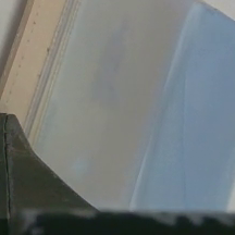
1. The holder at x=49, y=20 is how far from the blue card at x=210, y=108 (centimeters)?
9.8
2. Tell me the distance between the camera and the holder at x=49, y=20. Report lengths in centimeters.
15.1
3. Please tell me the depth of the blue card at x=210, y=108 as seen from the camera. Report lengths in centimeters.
22.2
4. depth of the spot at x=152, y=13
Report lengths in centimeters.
18.1
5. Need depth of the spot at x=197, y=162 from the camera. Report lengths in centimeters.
22.5
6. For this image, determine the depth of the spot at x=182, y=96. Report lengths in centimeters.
20.5
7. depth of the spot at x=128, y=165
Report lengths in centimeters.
19.1
